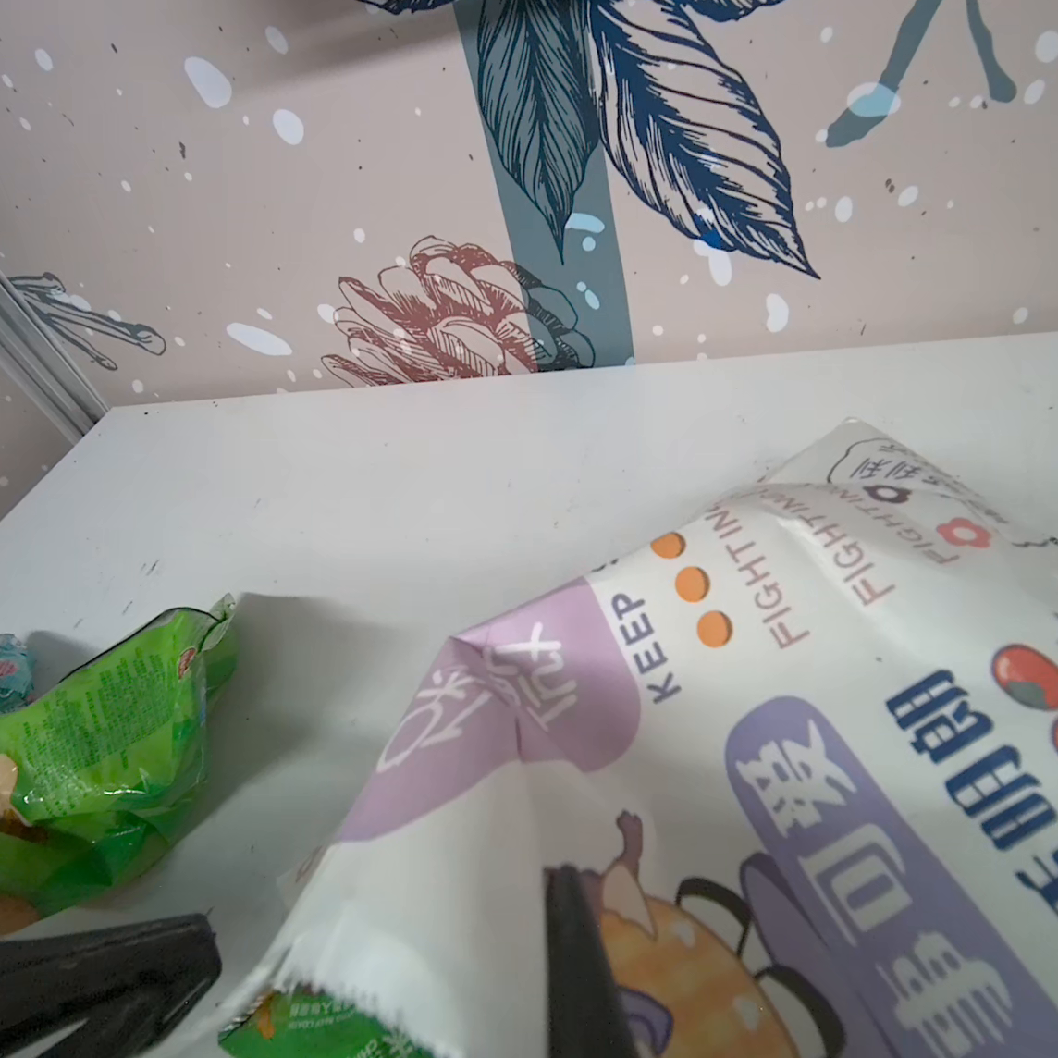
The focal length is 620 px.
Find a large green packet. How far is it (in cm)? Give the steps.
Location: (44, 798)
Edges: (1, 716), (98, 893)
Apparent size = sqrt((98 - 1)**2 + (893 - 716)**2) = 202 px
Actual size ~ 9.4 cm
Distance from the camera = focal length * actual size / apparent size = 620 * 9.4 / 202 = 28.9 cm
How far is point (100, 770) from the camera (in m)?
0.293
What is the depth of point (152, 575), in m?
0.487
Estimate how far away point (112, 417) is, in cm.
68.4
